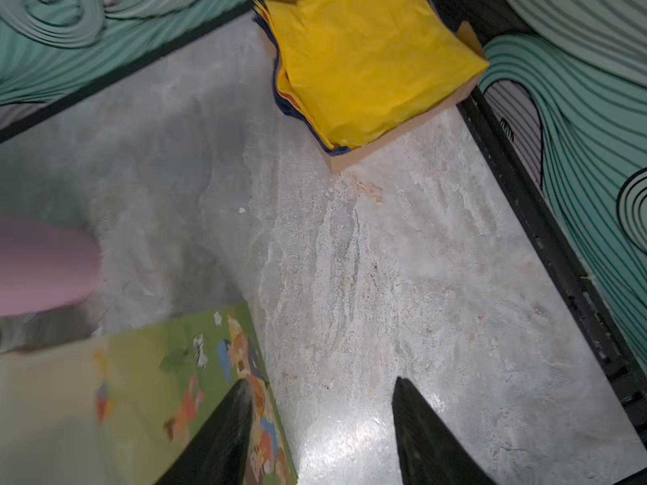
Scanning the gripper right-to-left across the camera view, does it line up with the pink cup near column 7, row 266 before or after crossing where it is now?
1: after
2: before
1
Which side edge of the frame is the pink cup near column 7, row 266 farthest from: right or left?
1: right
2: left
1
